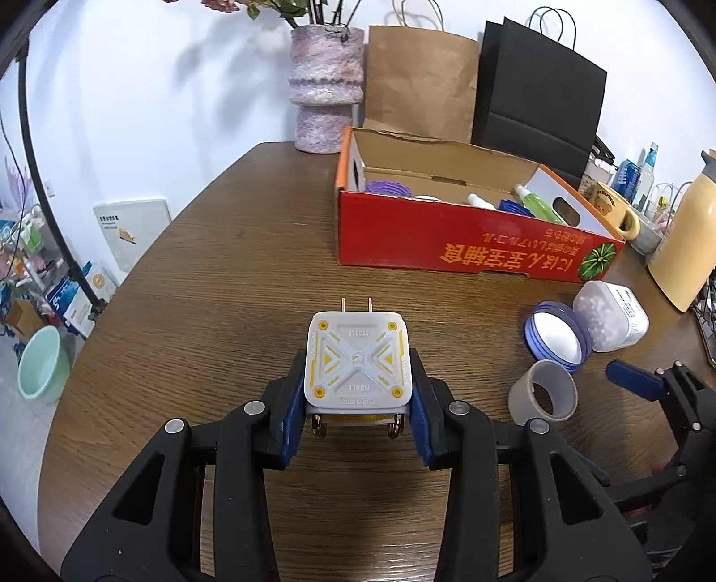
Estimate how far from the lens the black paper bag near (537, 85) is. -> 30.7 cm
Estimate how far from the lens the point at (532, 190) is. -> 37.2 cm
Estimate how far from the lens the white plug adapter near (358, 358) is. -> 9.8 cm
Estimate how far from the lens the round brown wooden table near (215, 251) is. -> 24.0 cm
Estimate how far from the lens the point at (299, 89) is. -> 36.1 cm
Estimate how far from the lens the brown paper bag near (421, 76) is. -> 37.4 cm
